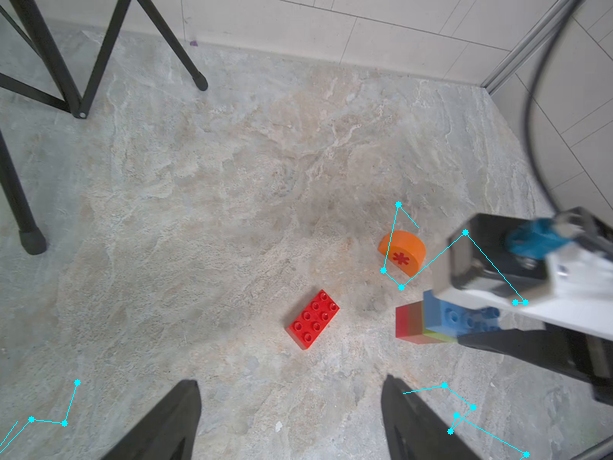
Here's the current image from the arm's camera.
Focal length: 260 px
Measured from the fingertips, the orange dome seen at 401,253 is 308 millimeters away.
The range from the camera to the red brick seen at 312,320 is 296 millimeters.
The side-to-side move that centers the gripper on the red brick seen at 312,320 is 23 millimeters to the right.
